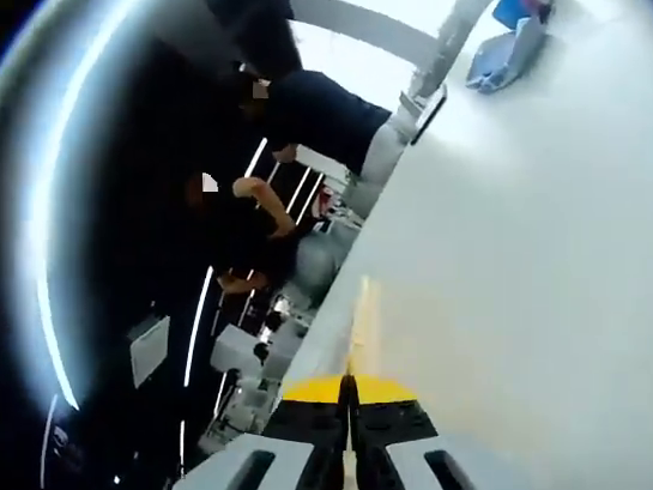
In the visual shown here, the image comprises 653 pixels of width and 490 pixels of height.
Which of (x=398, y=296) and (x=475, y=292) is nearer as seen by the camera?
(x=475, y=292)

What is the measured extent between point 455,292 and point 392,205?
0.487 metres

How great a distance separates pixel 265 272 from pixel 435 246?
1.061m

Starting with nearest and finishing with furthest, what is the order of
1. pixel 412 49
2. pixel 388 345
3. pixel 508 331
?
1. pixel 508 331
2. pixel 388 345
3. pixel 412 49

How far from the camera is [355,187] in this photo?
119.8cm

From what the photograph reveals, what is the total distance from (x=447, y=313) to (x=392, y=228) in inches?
14.22

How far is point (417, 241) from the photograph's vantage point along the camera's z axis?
33.9 cm

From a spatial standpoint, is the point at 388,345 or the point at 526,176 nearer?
the point at 526,176

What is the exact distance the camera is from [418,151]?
657mm

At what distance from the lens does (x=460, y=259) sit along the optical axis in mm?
205

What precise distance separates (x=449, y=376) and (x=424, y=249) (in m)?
0.187

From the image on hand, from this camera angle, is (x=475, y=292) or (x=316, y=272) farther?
(x=316, y=272)

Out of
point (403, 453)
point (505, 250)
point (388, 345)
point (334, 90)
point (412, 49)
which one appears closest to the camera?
point (403, 453)

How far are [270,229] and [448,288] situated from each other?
105.5 centimetres

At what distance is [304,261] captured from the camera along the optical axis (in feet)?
3.956

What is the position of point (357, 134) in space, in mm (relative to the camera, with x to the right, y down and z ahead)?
(132, -495, 1054)

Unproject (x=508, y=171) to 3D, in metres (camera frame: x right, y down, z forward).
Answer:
(0.162, -0.070, 0.179)

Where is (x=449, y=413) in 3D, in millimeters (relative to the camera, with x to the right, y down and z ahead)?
(74, 102, 115)

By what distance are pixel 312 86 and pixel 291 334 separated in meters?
2.436

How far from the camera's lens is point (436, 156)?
0.449 metres

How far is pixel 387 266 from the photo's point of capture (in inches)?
16.74

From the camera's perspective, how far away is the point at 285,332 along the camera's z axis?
8.917 feet

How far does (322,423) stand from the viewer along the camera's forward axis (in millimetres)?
65
